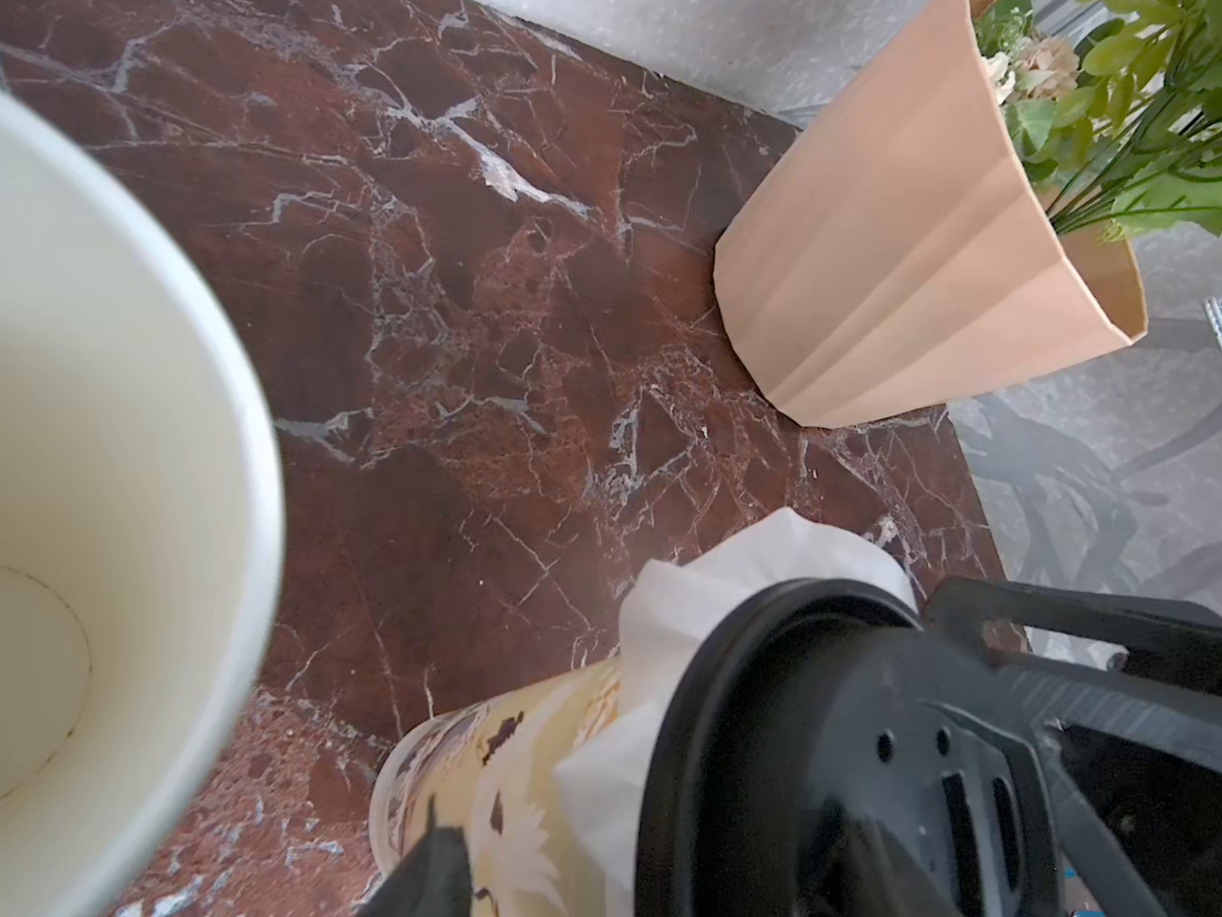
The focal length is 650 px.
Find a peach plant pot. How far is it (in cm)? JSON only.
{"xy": [903, 290], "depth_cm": 32.1}
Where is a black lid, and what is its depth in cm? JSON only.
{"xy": [832, 715], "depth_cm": 8.9}
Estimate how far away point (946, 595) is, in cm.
18.4
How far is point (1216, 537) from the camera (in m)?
0.55
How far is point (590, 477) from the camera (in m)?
0.32
